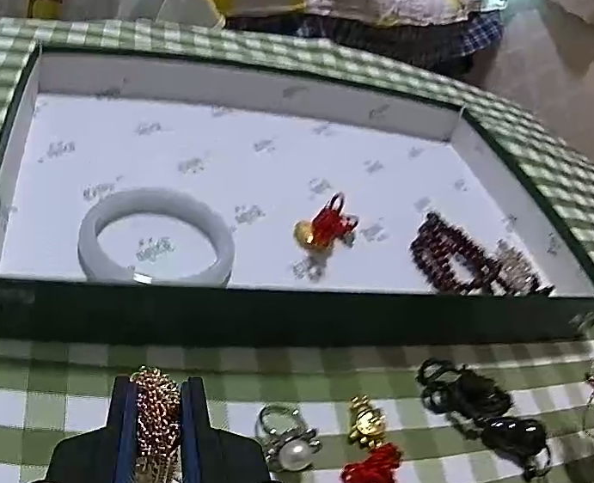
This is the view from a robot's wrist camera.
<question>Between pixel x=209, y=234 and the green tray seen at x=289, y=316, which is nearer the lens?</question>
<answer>the green tray seen at x=289, y=316</answer>
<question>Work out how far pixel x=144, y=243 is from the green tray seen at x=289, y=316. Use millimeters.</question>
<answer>79 mm</answer>
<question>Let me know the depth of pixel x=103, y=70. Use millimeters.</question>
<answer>315 mm</answer>
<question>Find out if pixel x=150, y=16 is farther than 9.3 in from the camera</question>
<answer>yes</answer>
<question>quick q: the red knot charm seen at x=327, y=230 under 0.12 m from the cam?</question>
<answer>no</answer>
